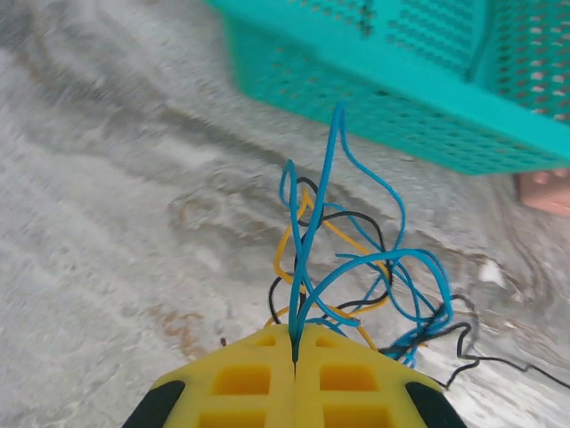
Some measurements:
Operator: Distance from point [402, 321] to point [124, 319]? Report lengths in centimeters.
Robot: 16.4
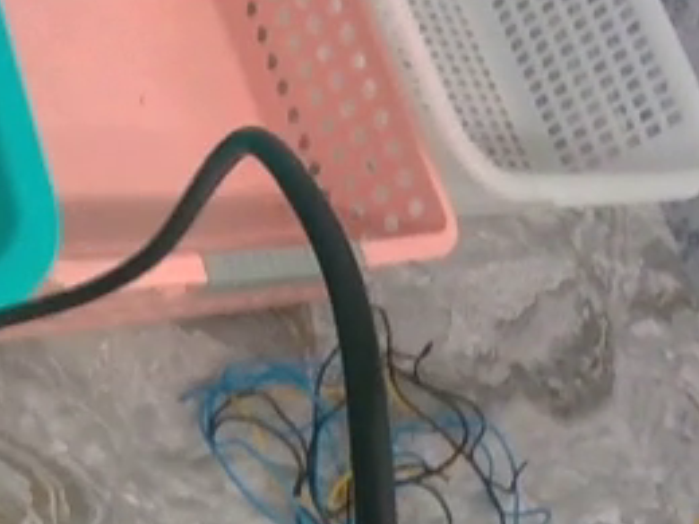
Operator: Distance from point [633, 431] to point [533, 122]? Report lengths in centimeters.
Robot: 20.8
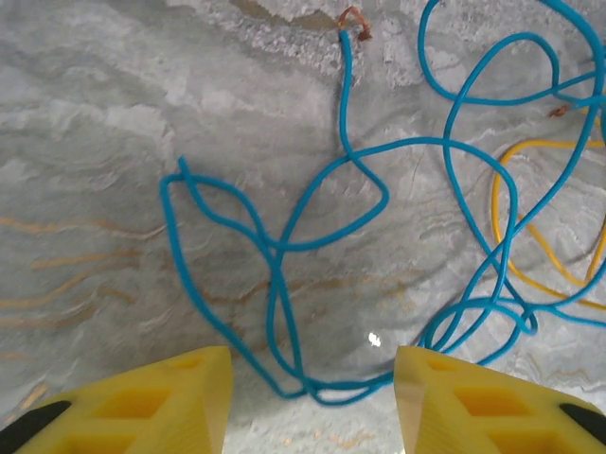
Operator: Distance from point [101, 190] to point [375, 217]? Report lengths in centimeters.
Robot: 7.3
